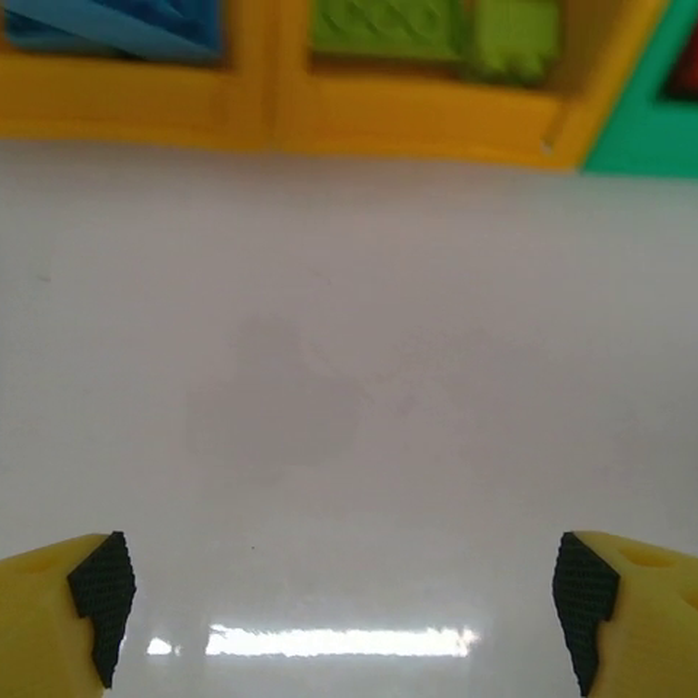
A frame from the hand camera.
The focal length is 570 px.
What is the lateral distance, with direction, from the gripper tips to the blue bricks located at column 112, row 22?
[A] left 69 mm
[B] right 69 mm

[A] left 69 mm

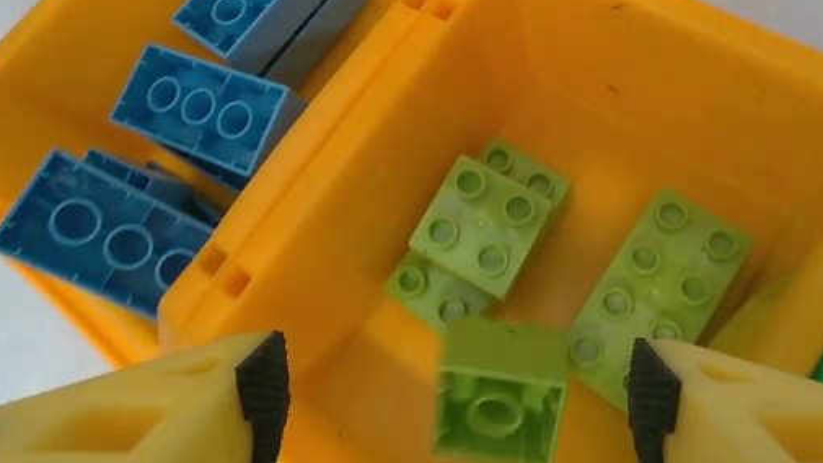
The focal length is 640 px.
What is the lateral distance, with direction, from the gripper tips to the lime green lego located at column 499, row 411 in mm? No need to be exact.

right 10 mm

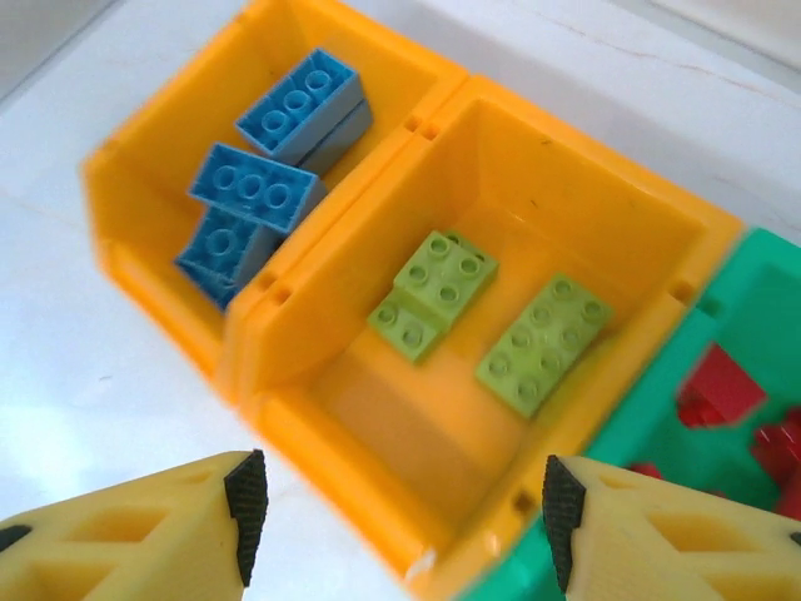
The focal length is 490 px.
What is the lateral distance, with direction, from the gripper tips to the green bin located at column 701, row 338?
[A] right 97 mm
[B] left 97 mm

[A] right 97 mm

